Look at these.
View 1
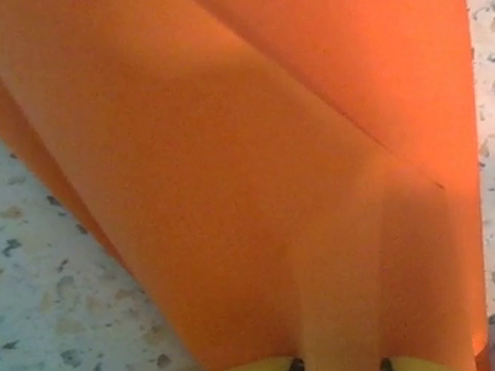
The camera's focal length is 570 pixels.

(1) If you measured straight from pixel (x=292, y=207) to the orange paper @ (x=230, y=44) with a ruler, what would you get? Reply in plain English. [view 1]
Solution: The estimated distance from the orange paper @ (x=230, y=44) to pixel (x=292, y=207) is 2.4 cm.
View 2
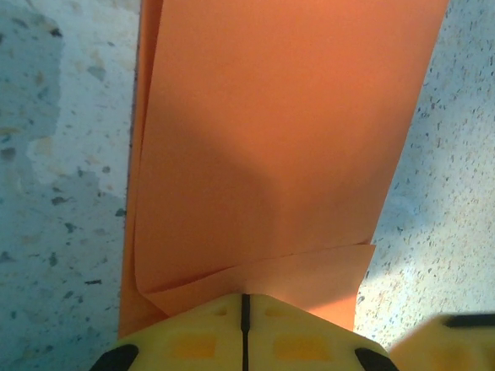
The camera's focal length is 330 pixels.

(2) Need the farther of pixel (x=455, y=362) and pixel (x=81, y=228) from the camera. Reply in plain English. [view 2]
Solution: Looking at pixel (x=455, y=362) and pixel (x=81, y=228), the one further back is pixel (x=455, y=362).
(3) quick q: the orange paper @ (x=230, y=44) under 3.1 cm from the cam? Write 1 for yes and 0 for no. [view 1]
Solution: 0
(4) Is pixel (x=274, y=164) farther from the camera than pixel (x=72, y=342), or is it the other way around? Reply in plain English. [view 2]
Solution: Out of pixel (x=274, y=164) and pixel (x=72, y=342), the one further from the camera is pixel (x=274, y=164).
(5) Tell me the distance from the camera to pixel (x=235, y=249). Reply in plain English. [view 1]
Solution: From where the picture was taken, pixel (x=235, y=249) is about 8.1 cm away.
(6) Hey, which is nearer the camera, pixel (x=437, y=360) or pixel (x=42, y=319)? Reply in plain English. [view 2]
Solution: Of the two, pixel (x=437, y=360) and pixel (x=42, y=319), the one nearest the camera is pixel (x=42, y=319).
